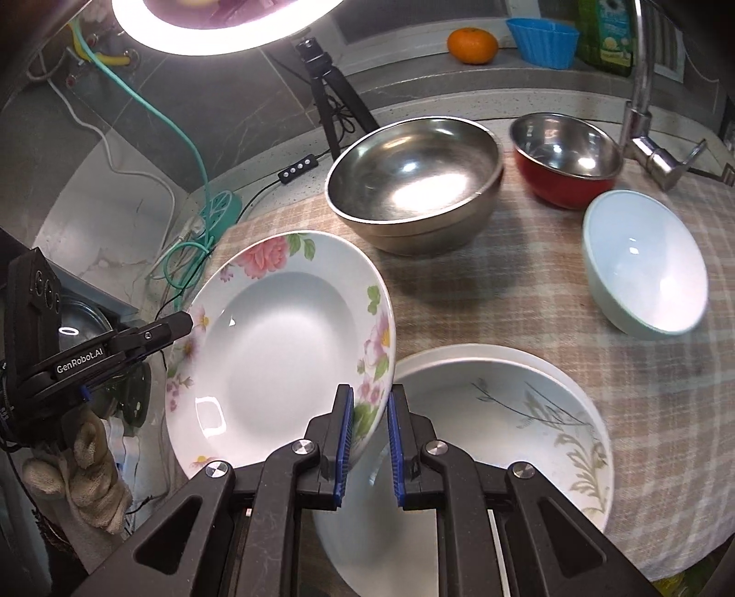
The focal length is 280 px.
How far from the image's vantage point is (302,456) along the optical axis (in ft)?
0.242

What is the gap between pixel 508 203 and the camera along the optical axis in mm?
225

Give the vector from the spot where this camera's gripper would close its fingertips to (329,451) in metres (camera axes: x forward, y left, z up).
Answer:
(-0.052, 0.013, -0.003)

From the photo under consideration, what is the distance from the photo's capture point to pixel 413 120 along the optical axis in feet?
0.715

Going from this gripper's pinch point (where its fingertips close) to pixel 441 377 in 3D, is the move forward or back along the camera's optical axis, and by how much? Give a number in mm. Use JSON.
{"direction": "forward", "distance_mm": 32}

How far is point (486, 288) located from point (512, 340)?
0.148 feet

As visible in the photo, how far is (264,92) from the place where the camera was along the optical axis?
0.312 meters

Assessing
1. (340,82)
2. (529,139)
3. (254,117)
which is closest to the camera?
(529,139)

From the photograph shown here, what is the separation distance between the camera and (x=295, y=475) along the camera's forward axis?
0.067 meters

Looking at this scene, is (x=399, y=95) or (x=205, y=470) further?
(x=399, y=95)

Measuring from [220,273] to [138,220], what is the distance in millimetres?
443

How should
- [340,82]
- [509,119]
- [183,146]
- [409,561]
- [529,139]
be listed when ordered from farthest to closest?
[183,146] > [509,119] > [340,82] > [529,139] > [409,561]

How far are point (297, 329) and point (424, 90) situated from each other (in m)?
0.381

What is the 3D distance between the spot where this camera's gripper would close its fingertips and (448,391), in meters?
0.062

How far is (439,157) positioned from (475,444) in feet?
0.778

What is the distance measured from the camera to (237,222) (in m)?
0.444

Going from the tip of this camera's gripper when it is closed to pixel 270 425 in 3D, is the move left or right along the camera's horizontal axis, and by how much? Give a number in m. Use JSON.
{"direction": "left", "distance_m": 0.061}

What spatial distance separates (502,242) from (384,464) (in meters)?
0.193

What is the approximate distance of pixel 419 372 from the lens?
0.161 m

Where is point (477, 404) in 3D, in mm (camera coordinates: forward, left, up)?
(166, -70, -55)

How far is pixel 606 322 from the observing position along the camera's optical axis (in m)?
0.158

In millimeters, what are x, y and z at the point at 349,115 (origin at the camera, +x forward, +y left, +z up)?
(330, 28, 292)

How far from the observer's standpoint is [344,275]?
156 mm

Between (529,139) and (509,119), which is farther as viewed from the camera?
(509,119)

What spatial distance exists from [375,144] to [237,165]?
368 millimetres

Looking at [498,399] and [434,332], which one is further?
[434,332]

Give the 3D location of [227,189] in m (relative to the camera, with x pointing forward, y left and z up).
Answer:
(0.496, 0.294, 0.269)
